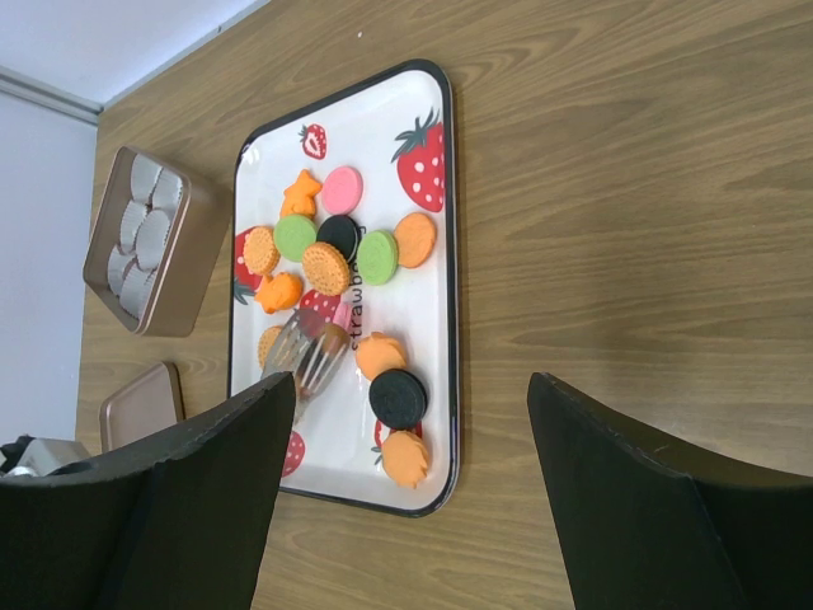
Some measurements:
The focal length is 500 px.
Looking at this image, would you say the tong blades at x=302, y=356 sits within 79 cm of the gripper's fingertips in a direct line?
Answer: yes
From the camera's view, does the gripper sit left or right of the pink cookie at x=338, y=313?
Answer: right
